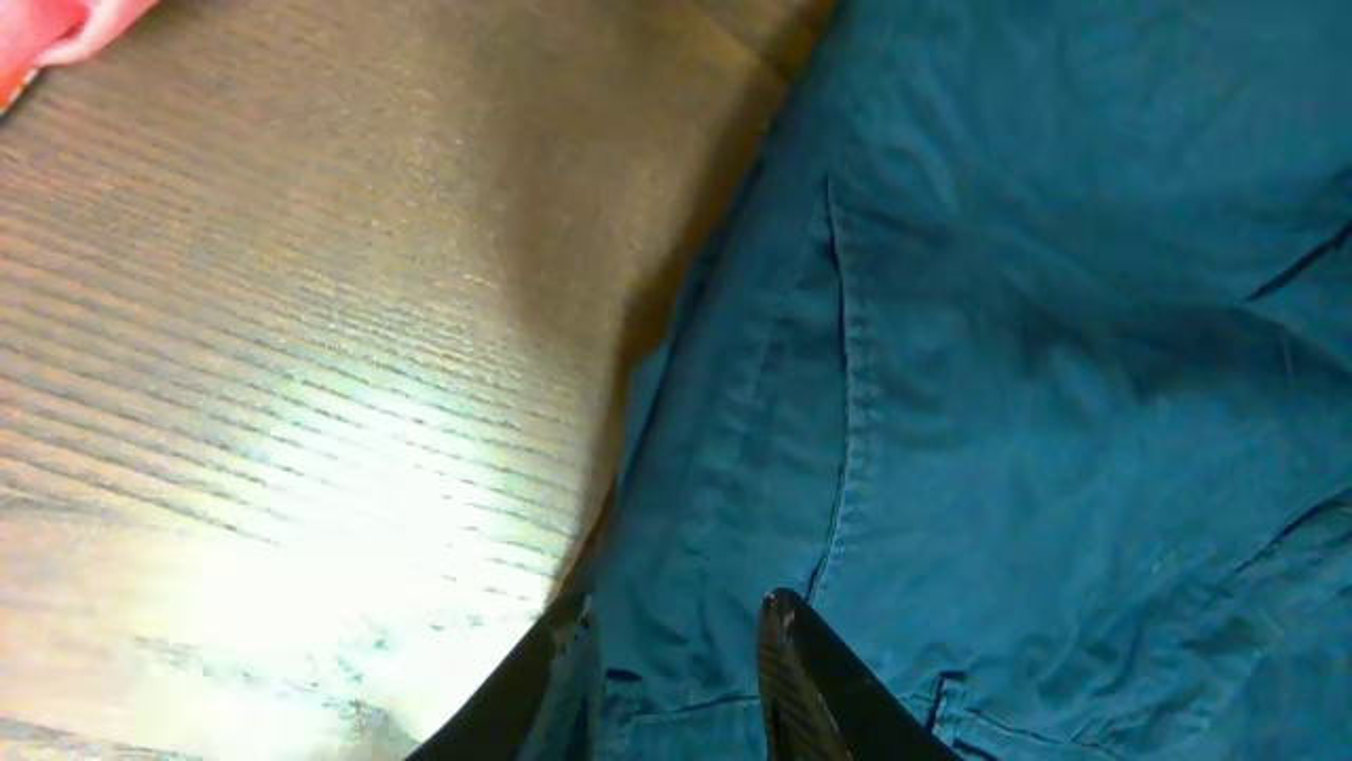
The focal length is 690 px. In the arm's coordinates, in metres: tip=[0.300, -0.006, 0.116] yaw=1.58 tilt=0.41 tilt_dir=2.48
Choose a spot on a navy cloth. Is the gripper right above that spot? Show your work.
Navy cloth: pixel (1015, 360)
Where the gripper would land: (572, 435)
Offset right in the picture ≈ 0.152 m
Offset up in the picture ≈ 0.024 m
Picture right, in the arm's axes = (cos(yaw), sin(yaw)) = (cos(1.58), sin(1.58)) = (-0.009, 1.000)
Picture up, in the arm's axes = (-sin(yaw), cos(yaw)) = (-1.000, -0.009)
Move = offset right × picture right + offset up × picture up = 0.152 × (-0.009, 1.000) + 0.024 × (-1.000, -0.009) = (-0.025, 0.152) m
Goal = tip + move = (0.300, -0.006) + (-0.025, 0.152) = (0.275, 0.146) m
Length of the move = √((-0.025)² + 0.152²) = 0.154 m
Lined up (within 0.02 m)? 0.154 ≥ 0.02, so no
